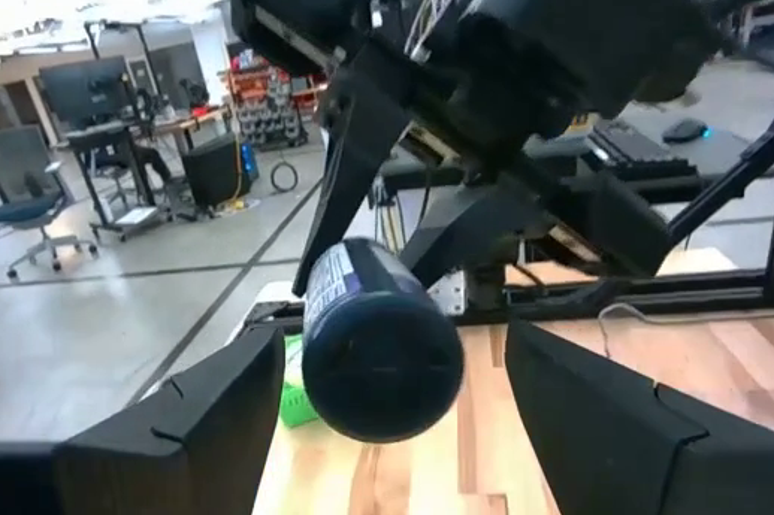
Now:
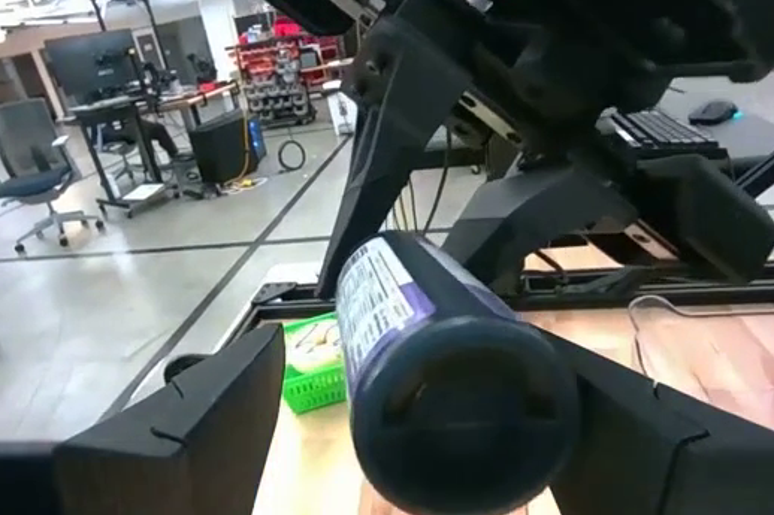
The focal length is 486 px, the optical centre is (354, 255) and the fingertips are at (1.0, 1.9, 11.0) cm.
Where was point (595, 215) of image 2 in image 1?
[523, 223]
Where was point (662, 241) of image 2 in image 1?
[588, 245]
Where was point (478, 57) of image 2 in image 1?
[422, 97]
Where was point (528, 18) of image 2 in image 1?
[457, 65]
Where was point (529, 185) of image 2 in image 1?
[467, 199]
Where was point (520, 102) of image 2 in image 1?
[457, 132]
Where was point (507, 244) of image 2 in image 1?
[450, 248]
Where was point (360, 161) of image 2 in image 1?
[329, 182]
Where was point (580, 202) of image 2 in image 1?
[510, 212]
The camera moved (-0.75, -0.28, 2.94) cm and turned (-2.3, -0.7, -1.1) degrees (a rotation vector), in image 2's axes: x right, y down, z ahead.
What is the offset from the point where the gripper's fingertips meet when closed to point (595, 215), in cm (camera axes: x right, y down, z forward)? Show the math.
Match in image 1: (523, 223)
Lens distortion: small
Without the rotation = (523, 223) rotated by (2.3, 0.7, 1.1) degrees = (531, 207)
Parallax in x = 531 - 595 = -64 px
Pixels from centre = 531 - 354 = 177 px
Depth = (focal length * move right - pixels from centre * move ahead) / parallax = (486 * (-0.75) - 177 * 2.94) / (-64) = (-364.5 - 520.38) / (-64) = -884.88 / (-64) = 13.8 cm
Right of the camera = (x - centre x) * depth / focal length = (595 - 354) * 13.8 / 486 = 6.8 cm
Down from the camera = (y - centre y) * depth / focal length = (215 - 255) * 13.8 / 486 = -1.1 cm
From the fingertips = (right, down, depth) - fingertips = (6.8, -1.1, 13.8) - (1.0, 1.9, 11.0) = (5.8, -3.0, 2.8) cm
Between the fingers? no
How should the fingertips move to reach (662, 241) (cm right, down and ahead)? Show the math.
Match in image 1: (588, 245)
Lens distortion: small
Without the rotation = (588, 245) rotated by (2.3, 0.7, 1.1) degrees = (596, 230)
Parallax in x = 596 - 662 = -66 px
Pixels from centre = 596 - 354 = 242 px
Depth = (focal length * move right - pixels from centre * move ahead) / parallax = (486 * (-0.75) - 242 * 2.94) / (-66) = (-364.5 - 711.48) / (-66) = -1075.98 / (-66) = 16.3 cm
Right of the camera = (x - centre x) * depth / focal length = (662 - 354) * 16.3 / 486 = 10.3 cm
Down from the camera = (y - centre y) * depth / focal length = (241 - 255) * 16.3 / 486 = -0.5 cm
From the fingertips = (right, down, depth) - fingertips = (10.3, -0.5, 16.3) - (1.0, 1.9, 11.0) = (9.3, -2.4, 5.3) cm
Between the fingers? no
